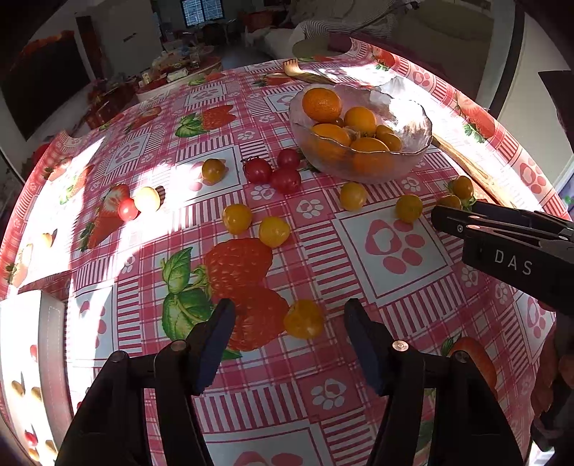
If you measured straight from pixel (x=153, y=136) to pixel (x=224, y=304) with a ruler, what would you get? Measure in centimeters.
29.1 centimeters.
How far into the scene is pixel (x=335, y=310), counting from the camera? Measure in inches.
4.9 inches.
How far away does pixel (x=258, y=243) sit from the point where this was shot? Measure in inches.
5.9 inches.
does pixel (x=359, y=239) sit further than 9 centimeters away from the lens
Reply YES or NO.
YES.
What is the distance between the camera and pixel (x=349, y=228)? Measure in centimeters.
15.2 centimeters.
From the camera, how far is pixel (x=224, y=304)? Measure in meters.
0.103 meters.
